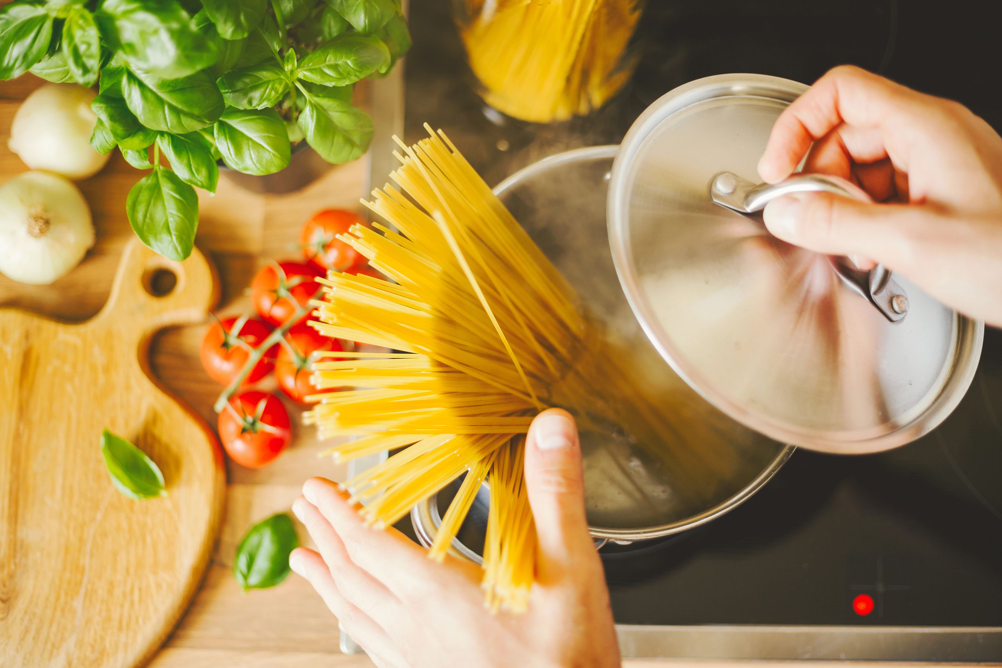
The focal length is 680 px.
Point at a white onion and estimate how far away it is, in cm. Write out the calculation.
Location: (57, 131)
Endpoints: (38, 89), (80, 178)
Span in the image = √((80 - 38)² + (178 - 89)²) = 98 px
Real span ≈ 6.5 cm
Distance = focal length × real span / span in the image = 680 × 6.5 / 98 = 45.1 cm
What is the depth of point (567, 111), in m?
0.457
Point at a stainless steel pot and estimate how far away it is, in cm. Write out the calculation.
Location: (612, 459)
Endpoints: (552, 158), (663, 534)
Span in the image = √((663 - 552)² + (534 - 158)²) = 392 px
Real span ≈ 22.2 cm
Distance = focal length × real span / span in the image = 680 × 22.2 / 392 = 38.5 cm
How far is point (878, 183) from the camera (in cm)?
38.0
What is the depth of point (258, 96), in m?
0.320
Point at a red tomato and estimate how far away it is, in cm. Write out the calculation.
Location: (254, 428)
Endpoints: (249, 468), (257, 391)
Span in the image = √((257 - 249)² + (468 - 391)²) = 77 px
Real span ≈ 5.0 cm
Distance = focal length × real span / span in the image = 680 × 5.0 / 77 = 44.2 cm
